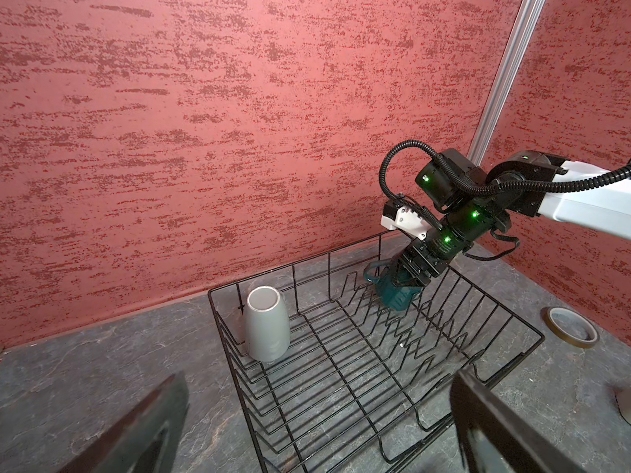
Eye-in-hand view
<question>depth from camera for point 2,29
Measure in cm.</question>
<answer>approximately 30.7 cm</answer>
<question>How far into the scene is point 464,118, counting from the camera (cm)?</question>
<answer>approximately 73.2 cm</answer>
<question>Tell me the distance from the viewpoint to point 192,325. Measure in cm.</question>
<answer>approximately 53.4 cm</answer>
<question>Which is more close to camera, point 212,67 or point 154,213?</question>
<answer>point 212,67</answer>
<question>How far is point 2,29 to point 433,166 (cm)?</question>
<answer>approximately 55.9 cm</answer>
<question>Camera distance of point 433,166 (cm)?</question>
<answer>approximately 40.1 cm</answer>
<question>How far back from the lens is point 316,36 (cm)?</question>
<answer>approximately 45.1 cm</answer>
